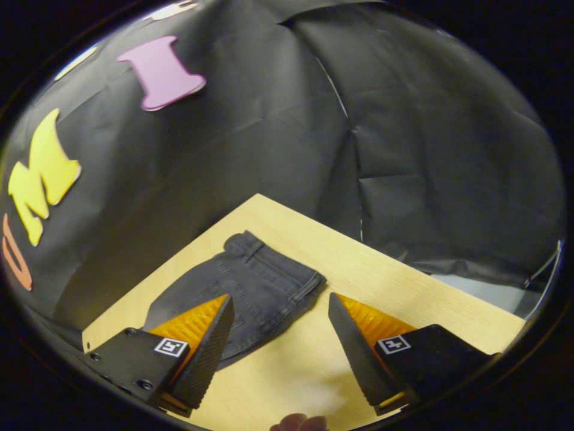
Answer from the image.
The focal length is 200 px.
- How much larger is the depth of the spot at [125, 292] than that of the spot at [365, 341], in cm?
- around 30.4 cm
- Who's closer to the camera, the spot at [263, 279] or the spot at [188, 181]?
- the spot at [263, 279]
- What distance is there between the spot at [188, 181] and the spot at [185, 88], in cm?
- around 27.8 cm
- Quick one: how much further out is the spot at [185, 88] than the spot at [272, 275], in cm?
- around 9.7 cm
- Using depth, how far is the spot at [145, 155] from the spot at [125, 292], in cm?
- around 44.6 cm
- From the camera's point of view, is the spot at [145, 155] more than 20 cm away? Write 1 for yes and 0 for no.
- 1
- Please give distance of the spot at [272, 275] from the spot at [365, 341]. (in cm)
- around 16.6 cm
